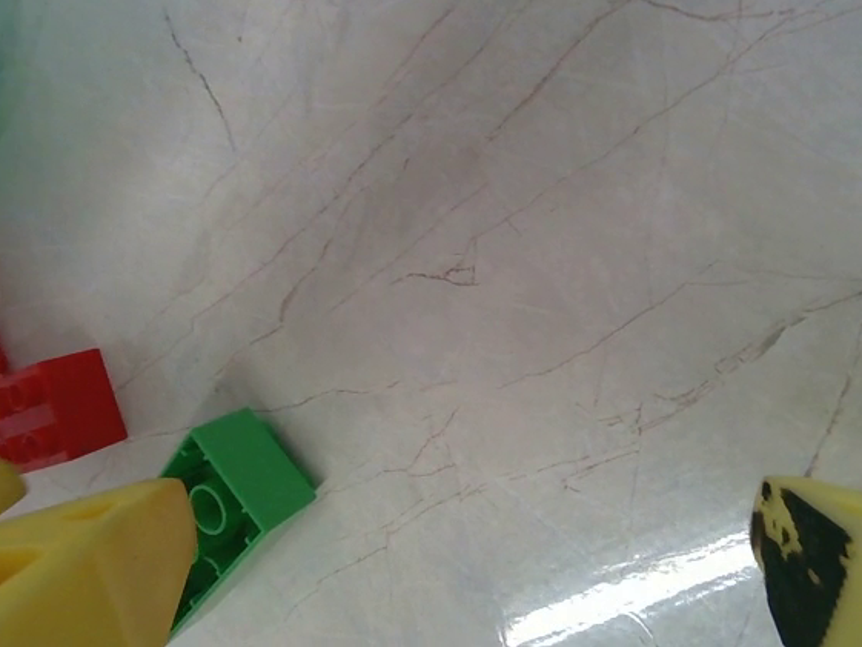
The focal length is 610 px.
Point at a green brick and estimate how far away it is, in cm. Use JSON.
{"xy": [245, 486], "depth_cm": 14.5}
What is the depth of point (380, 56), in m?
0.136
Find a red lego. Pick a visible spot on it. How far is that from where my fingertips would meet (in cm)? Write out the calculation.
Where the fingertips would meet: at (471, 509), depth ≈ 9.3 cm
Red lego: at (46, 414), depth ≈ 18.1 cm
Forward = object depth - fingertip depth = 18.1 - 9.3 = 8.8 cm
Right of the fingertips ≈ -12.7 cm
Down from the fingertips ≈ 0.5 cm
Total distance = sqrt(forward^2 + right^2 + down^2) = sqrt(8.8^2 + (-12.7)^2 + 0.5^2) = 15.5 cm
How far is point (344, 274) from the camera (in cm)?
14.8
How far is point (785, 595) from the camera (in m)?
0.084
